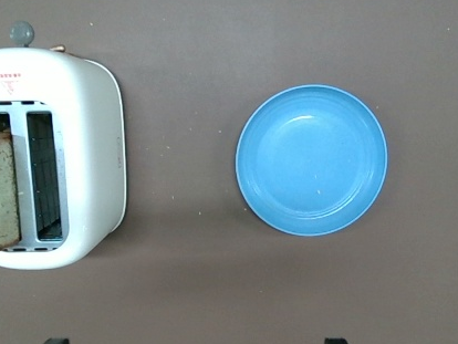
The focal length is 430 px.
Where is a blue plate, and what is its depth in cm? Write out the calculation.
Location: (312, 147)
Edges: (236, 160), (386, 160)
Span in the image = 386 - 236 = 150 px
Real span ≈ 19.8 cm
Depth = focal length * real span / span in the image = 430 * 19.8 / 150 = 56.8 cm
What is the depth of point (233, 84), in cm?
56.5
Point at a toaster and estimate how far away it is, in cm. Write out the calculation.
Location: (56, 100)
Edges: (35, 49), (47, 268)
Span in the image = sqrt((47 - 35)^2 + (268 - 49)^2) = 219 px
Real span ≈ 21.5 cm
Depth = focal length * real span / span in the image = 430 * 21.5 / 219 = 42.2 cm
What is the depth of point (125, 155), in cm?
57.0
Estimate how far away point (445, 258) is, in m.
0.60
